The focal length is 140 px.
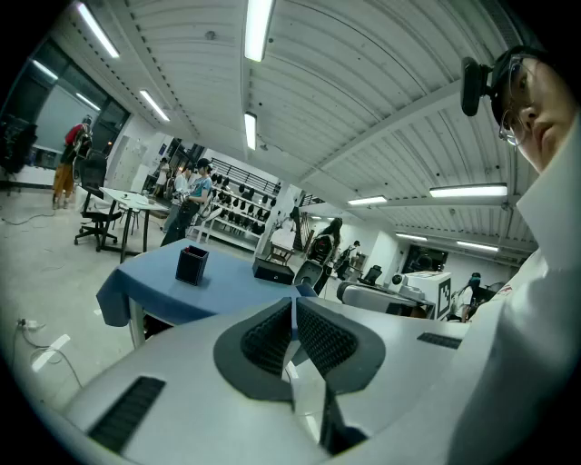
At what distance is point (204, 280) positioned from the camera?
19.89 inches

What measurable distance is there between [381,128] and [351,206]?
11.905 feet

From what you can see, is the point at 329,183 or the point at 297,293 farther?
the point at 329,183

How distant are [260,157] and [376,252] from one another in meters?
5.165

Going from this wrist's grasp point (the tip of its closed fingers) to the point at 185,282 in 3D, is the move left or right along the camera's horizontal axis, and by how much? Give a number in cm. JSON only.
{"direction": "left", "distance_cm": 40.1}

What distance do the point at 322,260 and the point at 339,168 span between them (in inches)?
89.83

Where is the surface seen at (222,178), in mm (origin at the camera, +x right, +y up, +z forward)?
(-1906, 1486, 3479)

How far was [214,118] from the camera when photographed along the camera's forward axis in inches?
95.26

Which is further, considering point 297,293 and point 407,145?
point 407,145

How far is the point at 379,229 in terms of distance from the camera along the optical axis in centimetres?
449.8

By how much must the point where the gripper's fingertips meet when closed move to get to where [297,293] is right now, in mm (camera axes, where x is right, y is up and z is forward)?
(29, -309, 642)

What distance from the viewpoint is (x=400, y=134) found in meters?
1.345

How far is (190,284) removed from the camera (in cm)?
42.5

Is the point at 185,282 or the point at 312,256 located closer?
the point at 185,282

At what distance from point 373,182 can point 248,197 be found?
3274 millimetres

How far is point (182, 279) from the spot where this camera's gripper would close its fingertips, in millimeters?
527

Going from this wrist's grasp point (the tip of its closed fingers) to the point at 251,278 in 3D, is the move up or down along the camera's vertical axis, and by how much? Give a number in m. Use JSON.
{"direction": "down", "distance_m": 0.207}

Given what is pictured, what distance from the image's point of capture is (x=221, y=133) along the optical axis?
3063 millimetres

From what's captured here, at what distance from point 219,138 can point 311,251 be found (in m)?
4.233

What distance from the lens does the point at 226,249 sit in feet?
11.038

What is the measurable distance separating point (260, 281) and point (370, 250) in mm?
4915

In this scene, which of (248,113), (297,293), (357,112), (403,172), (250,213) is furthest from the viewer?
(250,213)

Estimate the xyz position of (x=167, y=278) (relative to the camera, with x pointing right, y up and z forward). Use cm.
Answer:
(-44.9, -17.2, 38.5)

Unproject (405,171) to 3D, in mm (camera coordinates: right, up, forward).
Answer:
(2092, 1102, 1958)

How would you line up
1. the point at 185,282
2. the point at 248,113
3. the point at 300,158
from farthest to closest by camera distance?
1. the point at 300,158
2. the point at 248,113
3. the point at 185,282

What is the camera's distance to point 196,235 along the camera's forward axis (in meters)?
3.142

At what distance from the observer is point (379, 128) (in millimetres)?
1329
